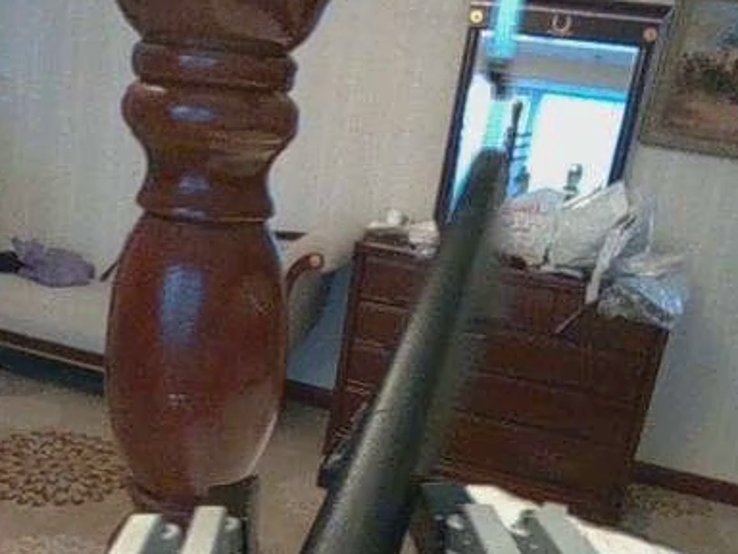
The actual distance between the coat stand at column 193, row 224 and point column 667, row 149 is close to 3.1 m.
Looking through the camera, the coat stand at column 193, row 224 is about 0.3 m away.
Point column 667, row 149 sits 3.1 m from the camera.
